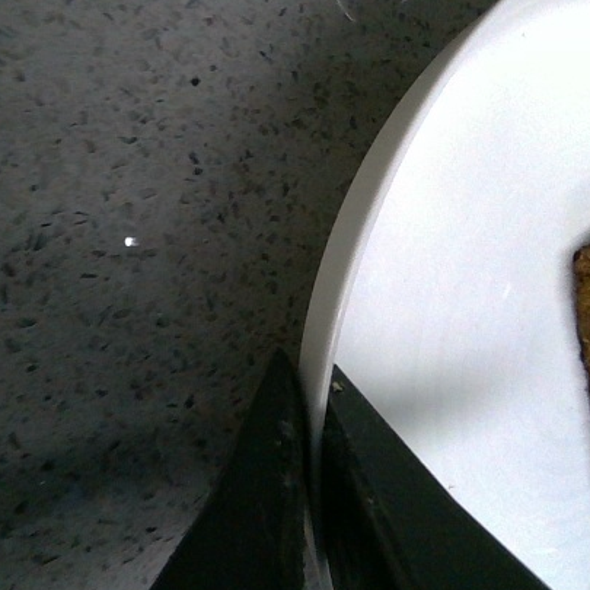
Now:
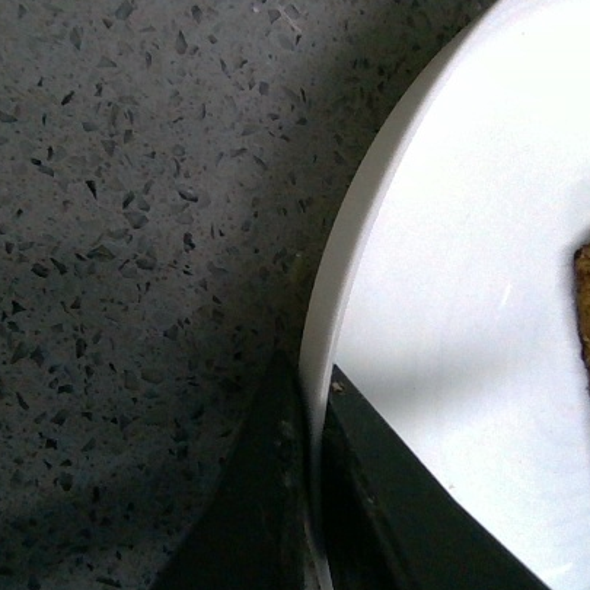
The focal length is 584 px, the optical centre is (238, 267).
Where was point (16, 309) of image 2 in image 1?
[247, 156]
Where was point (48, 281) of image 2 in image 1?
[266, 140]
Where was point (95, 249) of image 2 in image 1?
[294, 122]
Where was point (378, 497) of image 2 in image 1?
on the gripper
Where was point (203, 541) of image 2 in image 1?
on the gripper
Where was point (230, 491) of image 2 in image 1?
on the gripper
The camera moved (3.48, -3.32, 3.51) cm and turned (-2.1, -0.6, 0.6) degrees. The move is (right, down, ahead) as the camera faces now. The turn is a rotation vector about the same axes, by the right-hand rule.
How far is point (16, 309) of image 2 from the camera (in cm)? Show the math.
Match in image 1: (247, 156)
Lens distortion: small
With the camera's turn undone = (247, 156) rotated by (2.1, 0.6, -0.6) degrees = (252, 134)
Shift in x = 252 - 16 = 236 px
Pixels from centre = 252 - 238 = 14 px
Depth = (focal length × move right - pixels from centre × move ahead) / shift = (584 × 3.48 - 14 × 3.51) / 236 = (2032.32 - 49.14) / 236 = 1983.18 / 236 = 8.4 cm
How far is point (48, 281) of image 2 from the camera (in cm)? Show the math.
Match in image 1: (266, 140)
Lens distortion: small
With the camera's turn undone = (266, 140) rotated by (2.1, 0.6, -0.6) degrees = (271, 117)
Shift in x = 271 - 48 = 223 px
Pixels from centre = 271 - 238 = 33 px
Depth = (focal length × move right - pixels from centre × move ahead) / shift = (584 × 3.48 - 33 × 3.51) / 223 = (2032.32 - 115.83) / 223 = 1916.49 / 223 = 8.6 cm
